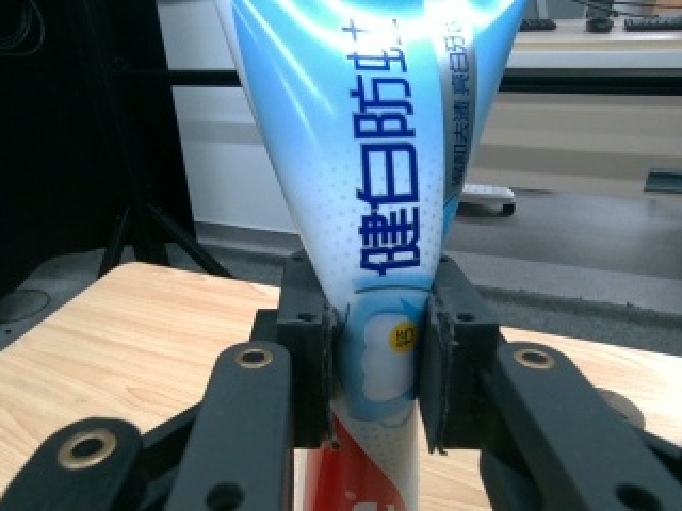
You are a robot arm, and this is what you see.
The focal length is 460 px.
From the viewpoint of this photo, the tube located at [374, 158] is 76 mm away.
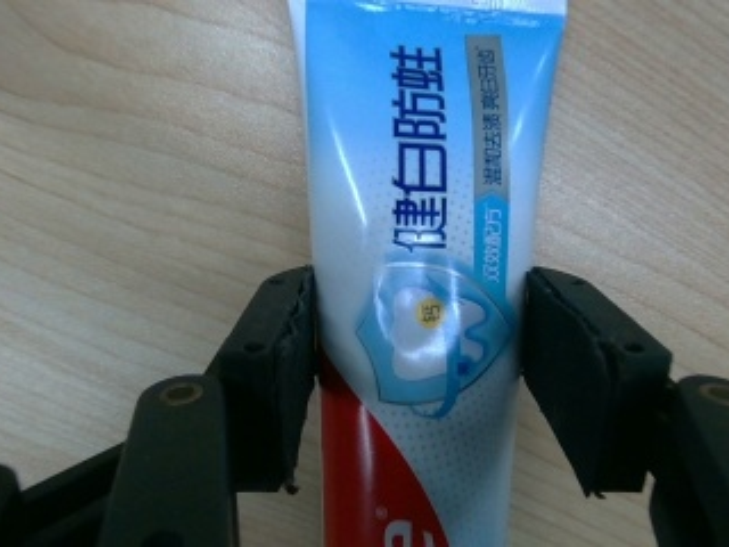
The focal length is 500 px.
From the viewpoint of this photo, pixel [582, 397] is 73 mm away.
